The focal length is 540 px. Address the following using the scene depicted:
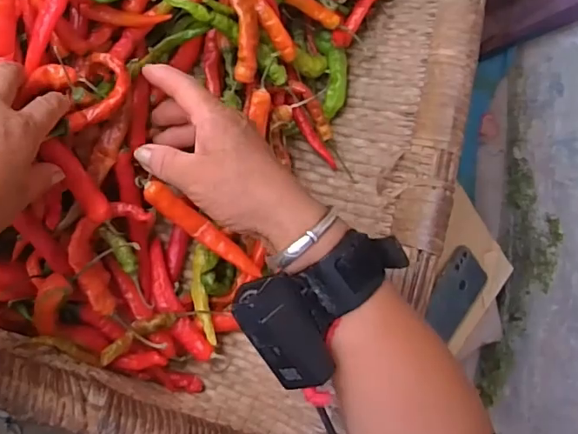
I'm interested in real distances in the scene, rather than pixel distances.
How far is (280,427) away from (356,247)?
0.558 feet

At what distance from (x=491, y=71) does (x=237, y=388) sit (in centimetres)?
63.3

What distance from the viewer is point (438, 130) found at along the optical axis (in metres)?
0.408

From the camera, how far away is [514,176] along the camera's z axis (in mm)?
815

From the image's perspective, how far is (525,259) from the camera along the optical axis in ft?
2.660

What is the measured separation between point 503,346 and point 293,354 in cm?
70.9

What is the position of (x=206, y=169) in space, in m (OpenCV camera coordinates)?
(-0.047, -0.027, 0.303)

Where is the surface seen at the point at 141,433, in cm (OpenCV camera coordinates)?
(-8.1, 12.9, 28.9)

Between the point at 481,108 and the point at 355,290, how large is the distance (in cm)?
59.8

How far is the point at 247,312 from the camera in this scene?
27.5 centimetres

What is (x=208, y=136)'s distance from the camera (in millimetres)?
310

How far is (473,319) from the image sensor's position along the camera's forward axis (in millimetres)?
754

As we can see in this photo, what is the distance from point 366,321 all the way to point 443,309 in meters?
0.457

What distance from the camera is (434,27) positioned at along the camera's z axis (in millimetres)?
437

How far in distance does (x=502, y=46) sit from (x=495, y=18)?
0.055m

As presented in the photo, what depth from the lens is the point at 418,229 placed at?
388 millimetres

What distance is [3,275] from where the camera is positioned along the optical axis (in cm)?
31.7

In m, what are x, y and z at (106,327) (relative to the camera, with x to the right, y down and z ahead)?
(-0.128, 0.081, 0.363)
